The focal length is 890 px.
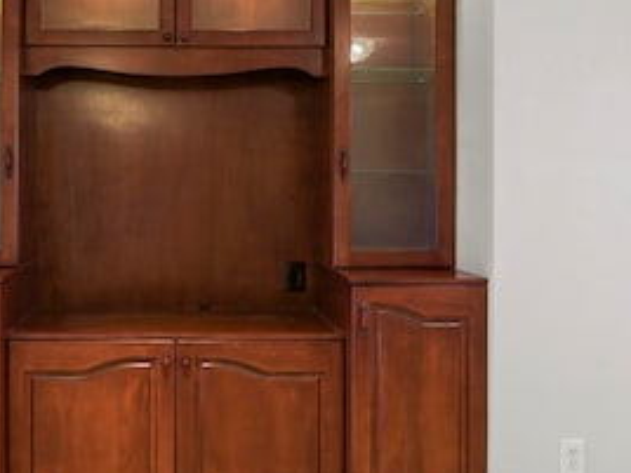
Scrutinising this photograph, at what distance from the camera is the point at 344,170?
3.42 metres

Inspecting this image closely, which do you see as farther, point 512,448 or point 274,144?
point 274,144

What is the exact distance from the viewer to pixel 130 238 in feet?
12.4

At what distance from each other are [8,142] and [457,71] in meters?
1.69

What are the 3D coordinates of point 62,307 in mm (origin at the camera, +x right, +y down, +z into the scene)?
(-1082, 304, 3727)

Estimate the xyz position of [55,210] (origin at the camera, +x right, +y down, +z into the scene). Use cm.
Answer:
(-112, -11, 371)

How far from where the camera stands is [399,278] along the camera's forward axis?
3.23 meters

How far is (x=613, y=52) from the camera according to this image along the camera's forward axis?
3.19 meters

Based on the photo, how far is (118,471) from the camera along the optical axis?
321cm

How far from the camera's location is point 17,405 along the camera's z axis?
123 inches

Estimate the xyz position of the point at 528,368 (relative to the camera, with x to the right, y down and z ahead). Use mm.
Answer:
(707, 442, 3217)

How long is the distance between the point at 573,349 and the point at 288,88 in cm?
153

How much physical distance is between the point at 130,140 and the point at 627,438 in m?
2.18

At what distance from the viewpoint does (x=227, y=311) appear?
3.82 metres

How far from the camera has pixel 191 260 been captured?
3819 mm

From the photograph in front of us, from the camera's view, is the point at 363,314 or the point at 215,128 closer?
the point at 363,314

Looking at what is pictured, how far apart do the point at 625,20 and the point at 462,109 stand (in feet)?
1.98

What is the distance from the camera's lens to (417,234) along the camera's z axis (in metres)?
3.48

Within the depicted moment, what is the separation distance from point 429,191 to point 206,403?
1.15 m

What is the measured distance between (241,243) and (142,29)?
1.03 m

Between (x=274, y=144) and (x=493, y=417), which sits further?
(x=274, y=144)
